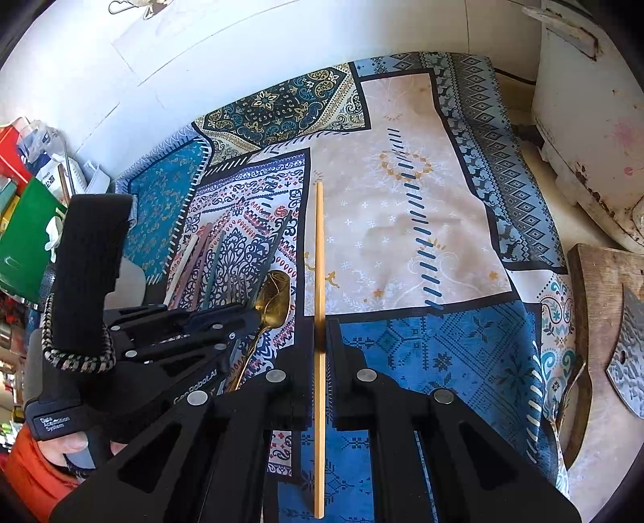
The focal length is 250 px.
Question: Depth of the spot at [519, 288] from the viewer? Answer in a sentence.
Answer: The depth is 14.0 centimetres.

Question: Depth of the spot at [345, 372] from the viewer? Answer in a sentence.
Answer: The depth is 8.1 centimetres.

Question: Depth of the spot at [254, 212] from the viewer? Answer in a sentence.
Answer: The depth is 25.5 centimetres.

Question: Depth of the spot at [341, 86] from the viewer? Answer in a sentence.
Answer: The depth is 24.9 centimetres.

